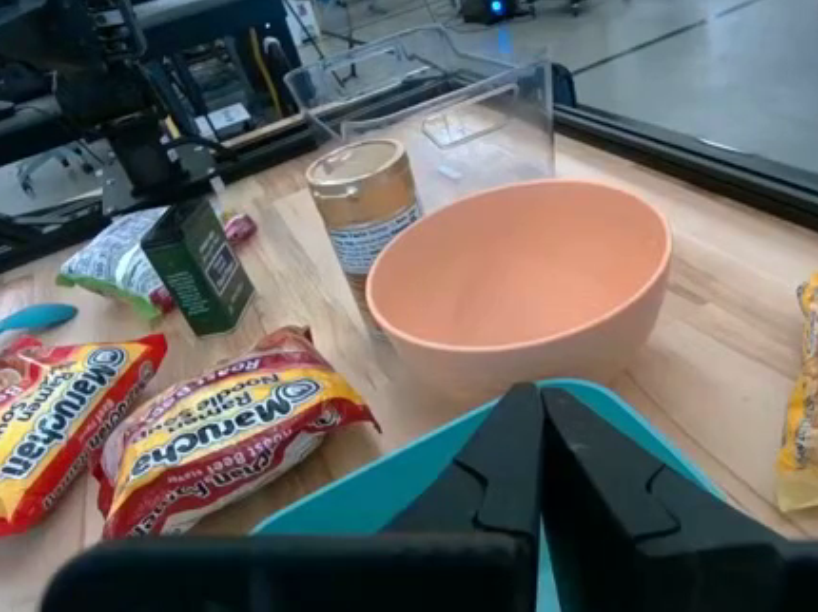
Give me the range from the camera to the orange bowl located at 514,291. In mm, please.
It's about 369 mm away.
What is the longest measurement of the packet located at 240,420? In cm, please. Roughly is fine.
Probably 13 cm.
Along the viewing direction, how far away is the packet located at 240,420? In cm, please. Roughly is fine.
Maybe 28 cm.
